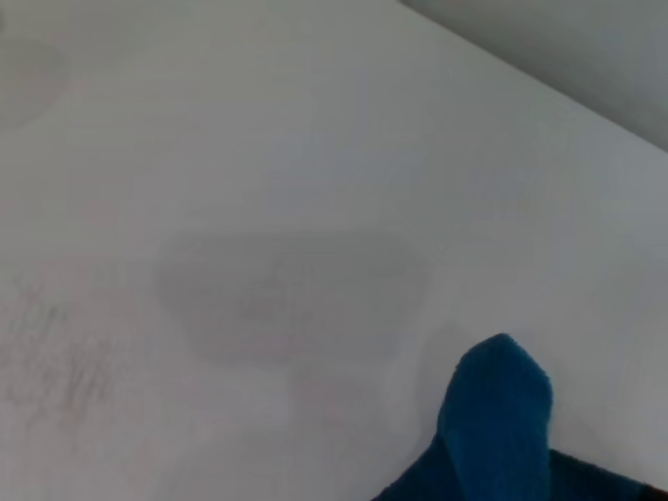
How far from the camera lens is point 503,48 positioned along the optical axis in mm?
416

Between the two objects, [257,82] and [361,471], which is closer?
[361,471]

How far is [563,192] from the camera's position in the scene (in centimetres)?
34.2

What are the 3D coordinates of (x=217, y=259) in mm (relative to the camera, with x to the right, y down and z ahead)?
(-57, 3, 290)

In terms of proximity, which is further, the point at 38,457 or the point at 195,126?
the point at 195,126

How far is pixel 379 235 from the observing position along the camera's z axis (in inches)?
12.17

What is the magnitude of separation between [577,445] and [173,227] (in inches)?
7.95

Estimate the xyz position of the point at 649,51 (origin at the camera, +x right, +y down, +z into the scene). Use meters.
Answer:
(0.174, -0.113, 0.359)

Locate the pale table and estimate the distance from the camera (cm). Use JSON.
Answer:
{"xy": [262, 158], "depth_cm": 32.8}

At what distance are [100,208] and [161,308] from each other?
0.063 metres

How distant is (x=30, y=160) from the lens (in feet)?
1.023

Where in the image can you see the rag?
(499, 416)

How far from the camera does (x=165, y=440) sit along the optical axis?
244mm

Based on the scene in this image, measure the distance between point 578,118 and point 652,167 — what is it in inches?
1.96

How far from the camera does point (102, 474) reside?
0.235 m

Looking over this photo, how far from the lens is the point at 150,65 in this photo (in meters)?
0.357

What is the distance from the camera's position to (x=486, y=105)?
0.372m

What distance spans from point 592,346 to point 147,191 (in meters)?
0.222
